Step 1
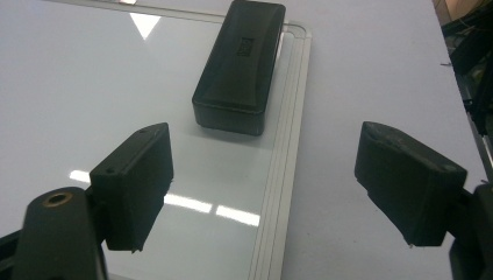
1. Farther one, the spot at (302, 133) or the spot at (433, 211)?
The spot at (302, 133).
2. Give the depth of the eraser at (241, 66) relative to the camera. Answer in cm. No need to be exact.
19 centimetres.
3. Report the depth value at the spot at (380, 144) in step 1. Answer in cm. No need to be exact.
8 centimetres.
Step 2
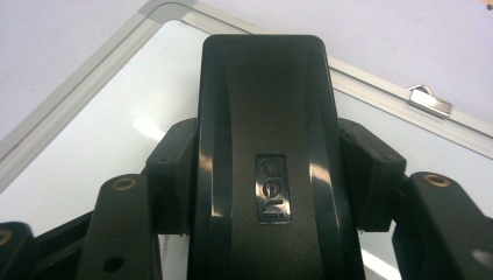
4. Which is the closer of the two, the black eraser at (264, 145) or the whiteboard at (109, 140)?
The black eraser.
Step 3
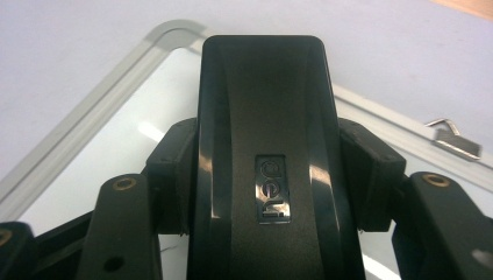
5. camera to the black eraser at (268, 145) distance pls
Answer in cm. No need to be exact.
8 centimetres.
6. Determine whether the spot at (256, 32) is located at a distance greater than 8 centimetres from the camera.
Yes.
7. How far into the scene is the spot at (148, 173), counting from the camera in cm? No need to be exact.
7 centimetres.
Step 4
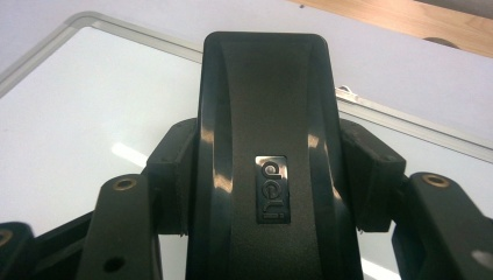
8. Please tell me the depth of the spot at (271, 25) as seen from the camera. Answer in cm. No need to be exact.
25 centimetres.
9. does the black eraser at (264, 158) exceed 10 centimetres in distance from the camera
No.
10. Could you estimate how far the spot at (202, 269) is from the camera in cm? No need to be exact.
7 centimetres.
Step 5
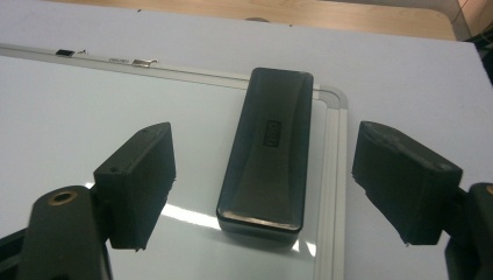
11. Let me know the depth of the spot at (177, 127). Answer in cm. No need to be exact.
22 centimetres.
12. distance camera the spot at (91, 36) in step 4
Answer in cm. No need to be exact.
22 centimetres.
